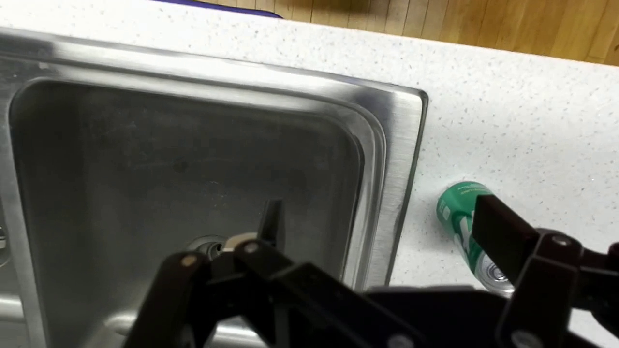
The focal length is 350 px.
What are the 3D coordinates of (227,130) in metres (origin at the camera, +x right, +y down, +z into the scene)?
(-0.112, -0.059, 0.470)

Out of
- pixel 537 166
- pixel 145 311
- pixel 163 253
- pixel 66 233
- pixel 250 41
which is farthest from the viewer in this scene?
pixel 163 253

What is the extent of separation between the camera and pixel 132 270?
1.803 feet

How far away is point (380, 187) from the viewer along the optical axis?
1.138ft

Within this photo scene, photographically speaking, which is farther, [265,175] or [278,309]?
[265,175]

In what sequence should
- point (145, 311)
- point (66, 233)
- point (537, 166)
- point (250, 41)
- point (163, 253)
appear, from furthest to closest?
point (163, 253) > point (66, 233) > point (537, 166) > point (250, 41) > point (145, 311)

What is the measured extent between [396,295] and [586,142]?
0.361 metres

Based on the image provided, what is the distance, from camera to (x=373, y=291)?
0.331ft

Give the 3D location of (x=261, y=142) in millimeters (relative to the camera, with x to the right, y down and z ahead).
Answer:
(-68, -44, 474)

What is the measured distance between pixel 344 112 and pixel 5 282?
0.576 metres

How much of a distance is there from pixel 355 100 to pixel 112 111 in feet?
1.058

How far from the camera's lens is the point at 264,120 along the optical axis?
46.3 centimetres

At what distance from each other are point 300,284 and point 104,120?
0.464m

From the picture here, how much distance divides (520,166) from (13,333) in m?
0.732

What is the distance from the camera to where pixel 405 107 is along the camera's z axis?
0.329 m

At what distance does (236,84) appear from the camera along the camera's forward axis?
0.324m

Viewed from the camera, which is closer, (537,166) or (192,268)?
(192,268)

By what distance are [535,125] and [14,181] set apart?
522 millimetres

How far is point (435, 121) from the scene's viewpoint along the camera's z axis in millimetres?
345

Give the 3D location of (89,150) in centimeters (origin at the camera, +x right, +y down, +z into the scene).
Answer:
(-29.1, -3.2, 46.3)

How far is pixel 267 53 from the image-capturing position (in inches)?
12.57

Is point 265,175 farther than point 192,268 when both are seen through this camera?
Yes

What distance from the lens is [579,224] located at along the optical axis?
0.384 metres
